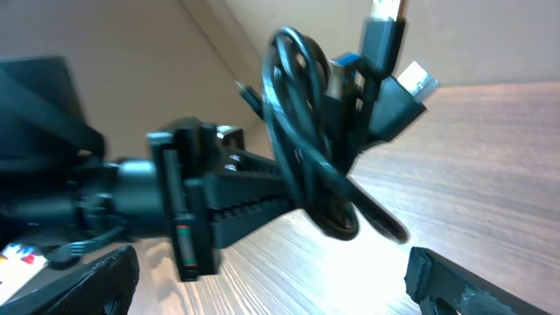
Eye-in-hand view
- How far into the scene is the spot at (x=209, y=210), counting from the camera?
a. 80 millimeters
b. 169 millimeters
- b. 169 millimeters
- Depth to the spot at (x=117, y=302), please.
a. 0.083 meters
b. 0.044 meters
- a. 0.083 meters
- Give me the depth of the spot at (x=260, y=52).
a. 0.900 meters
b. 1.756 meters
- a. 0.900 meters
